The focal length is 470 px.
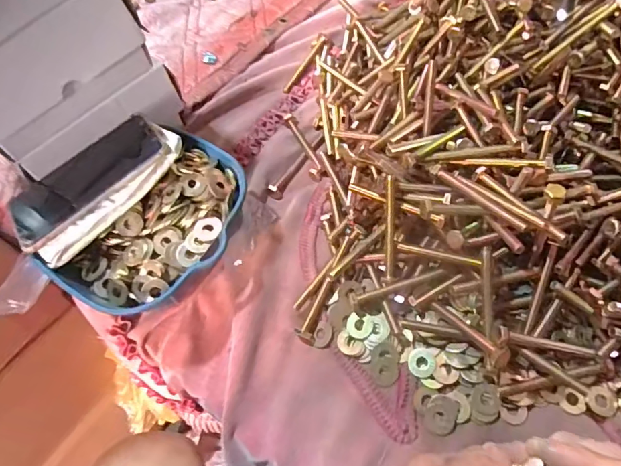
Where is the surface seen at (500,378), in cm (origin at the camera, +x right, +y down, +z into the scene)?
(16.8, 12.8, 41.0)

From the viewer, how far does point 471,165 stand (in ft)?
1.448

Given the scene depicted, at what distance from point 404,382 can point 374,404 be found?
0.033 m

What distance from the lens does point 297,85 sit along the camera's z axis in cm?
62.0

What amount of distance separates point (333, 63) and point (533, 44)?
0.258 meters

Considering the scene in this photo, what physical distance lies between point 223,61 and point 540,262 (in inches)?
19.41

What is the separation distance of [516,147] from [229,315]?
320mm

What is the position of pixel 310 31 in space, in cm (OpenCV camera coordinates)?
(0.1, -29.9, 67.3)

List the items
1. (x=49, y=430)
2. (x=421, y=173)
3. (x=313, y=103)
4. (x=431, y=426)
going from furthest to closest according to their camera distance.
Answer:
(x=49, y=430), (x=313, y=103), (x=421, y=173), (x=431, y=426)

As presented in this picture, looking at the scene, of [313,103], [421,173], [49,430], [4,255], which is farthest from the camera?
[49,430]

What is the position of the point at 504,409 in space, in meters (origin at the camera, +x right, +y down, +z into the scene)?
(0.168, 0.151, 0.403)

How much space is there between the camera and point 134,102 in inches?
20.46

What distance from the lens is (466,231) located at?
44.1 centimetres

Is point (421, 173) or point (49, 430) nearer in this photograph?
point (421, 173)

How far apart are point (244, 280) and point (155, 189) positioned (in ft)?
0.414

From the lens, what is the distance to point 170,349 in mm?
474

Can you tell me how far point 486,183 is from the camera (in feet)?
1.409

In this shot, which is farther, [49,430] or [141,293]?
[49,430]

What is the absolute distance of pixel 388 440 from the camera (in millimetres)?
405

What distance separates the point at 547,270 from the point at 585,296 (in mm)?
38

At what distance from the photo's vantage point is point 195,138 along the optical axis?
48.9 cm

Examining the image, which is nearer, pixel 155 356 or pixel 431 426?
pixel 431 426

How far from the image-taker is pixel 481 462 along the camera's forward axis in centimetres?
32.2
